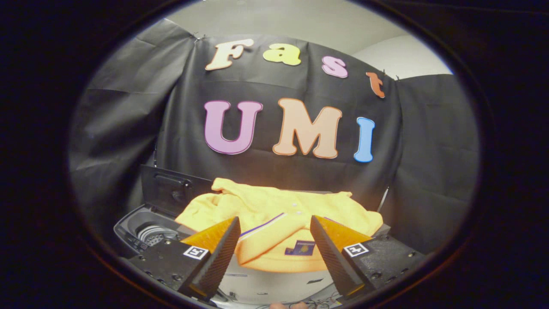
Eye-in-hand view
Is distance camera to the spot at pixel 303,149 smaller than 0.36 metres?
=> No.
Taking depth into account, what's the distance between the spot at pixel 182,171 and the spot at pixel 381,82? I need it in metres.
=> Close to 1.450 metres.
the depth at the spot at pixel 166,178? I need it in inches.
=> That's 15.0 inches.
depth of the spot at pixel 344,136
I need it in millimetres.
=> Around 636 millimetres.
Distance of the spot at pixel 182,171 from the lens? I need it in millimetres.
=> It's about 623 millimetres away.
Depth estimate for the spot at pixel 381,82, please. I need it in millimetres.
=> Somewhere near 641 millimetres.
